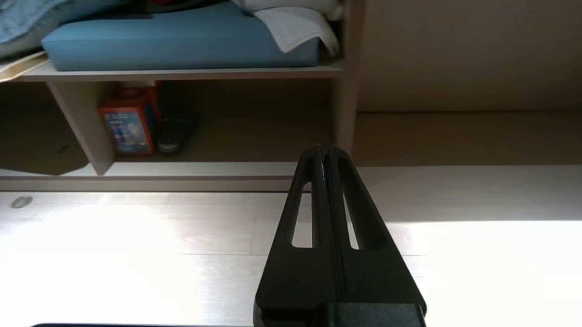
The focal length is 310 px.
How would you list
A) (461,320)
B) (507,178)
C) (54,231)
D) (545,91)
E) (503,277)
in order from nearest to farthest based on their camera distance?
(461,320)
(503,277)
(54,231)
(507,178)
(545,91)

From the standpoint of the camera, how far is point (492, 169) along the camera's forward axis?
1.121 meters

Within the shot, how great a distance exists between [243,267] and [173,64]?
1.879ft

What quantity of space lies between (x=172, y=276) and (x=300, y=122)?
2.376ft

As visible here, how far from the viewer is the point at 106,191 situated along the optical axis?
43.37 inches

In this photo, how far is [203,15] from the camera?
0.884m

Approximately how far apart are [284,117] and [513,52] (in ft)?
3.177

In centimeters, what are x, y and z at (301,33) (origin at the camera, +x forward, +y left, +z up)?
(77.2, -2.6, 31.9)

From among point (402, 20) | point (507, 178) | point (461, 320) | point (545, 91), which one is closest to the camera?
point (461, 320)

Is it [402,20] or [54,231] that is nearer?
[54,231]

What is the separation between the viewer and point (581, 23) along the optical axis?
1.188 m

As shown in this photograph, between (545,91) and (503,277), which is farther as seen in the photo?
(545,91)

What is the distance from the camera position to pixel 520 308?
0.738 metres

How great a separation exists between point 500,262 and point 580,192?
18.35 inches

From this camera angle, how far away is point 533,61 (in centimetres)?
127.1

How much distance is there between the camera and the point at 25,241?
948 millimetres

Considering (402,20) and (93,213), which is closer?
(93,213)

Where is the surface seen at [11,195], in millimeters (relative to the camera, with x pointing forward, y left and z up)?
(1111, 981, -112)

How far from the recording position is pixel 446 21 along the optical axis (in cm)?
120.5

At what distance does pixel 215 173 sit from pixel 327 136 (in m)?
0.418

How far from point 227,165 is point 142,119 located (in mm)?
318

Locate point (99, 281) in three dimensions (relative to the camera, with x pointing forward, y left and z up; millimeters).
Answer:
(838, 511, -315)

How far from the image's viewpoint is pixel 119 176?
105.7 centimetres
